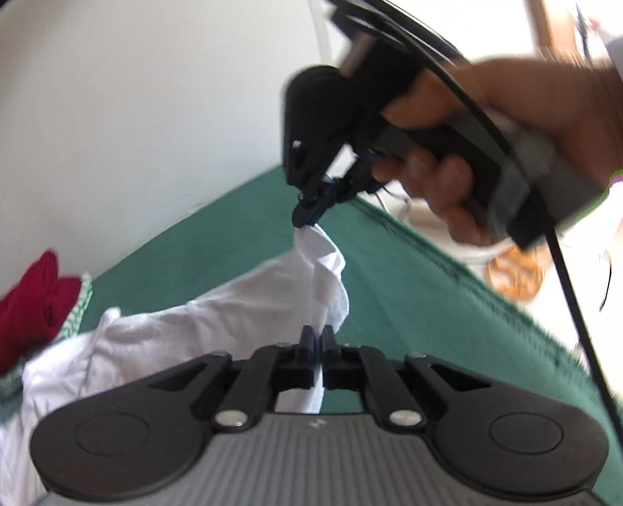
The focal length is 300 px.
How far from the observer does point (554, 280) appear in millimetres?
274

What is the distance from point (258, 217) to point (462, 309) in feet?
0.941

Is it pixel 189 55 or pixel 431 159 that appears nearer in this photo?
pixel 431 159

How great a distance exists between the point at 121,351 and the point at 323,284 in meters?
0.237

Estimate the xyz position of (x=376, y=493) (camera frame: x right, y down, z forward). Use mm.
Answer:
(11, 43, 38)

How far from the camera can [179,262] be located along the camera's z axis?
0.386m

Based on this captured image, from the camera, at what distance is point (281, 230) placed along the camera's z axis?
342 mm

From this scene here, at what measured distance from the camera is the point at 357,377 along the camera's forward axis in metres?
0.087

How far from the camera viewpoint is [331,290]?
15.9 cm

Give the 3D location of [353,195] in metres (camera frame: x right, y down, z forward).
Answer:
(0.030, -0.042, 0.212)

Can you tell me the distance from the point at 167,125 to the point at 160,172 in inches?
3.33

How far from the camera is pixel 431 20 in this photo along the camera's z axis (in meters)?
0.461

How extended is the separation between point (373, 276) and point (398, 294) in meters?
0.030

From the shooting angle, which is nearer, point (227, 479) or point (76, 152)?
point (227, 479)

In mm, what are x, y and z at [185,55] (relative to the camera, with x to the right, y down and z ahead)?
(-210, -327, 374)

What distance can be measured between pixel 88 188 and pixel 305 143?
480 mm

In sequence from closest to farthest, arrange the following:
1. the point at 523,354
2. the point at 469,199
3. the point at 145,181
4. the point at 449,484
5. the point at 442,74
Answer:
the point at 449,484, the point at 442,74, the point at 469,199, the point at 523,354, the point at 145,181

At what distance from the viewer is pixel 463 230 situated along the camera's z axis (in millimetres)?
109

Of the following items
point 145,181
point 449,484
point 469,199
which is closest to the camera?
point 449,484

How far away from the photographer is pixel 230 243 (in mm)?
368

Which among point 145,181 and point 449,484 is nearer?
point 449,484

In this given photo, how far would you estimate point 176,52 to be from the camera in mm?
366

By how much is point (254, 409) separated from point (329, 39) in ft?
1.878
